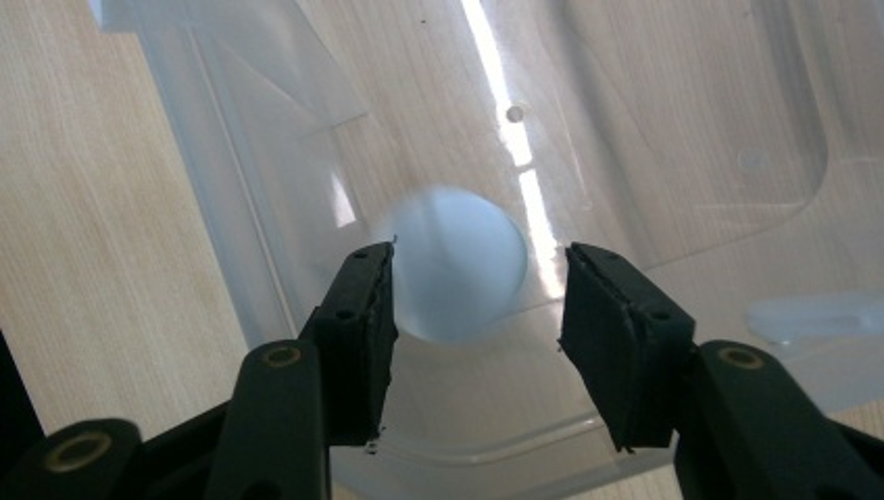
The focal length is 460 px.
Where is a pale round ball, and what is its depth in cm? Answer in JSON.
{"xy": [449, 259], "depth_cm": 16.8}
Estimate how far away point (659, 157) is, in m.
0.172
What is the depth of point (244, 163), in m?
0.174
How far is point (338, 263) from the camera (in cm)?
17.6
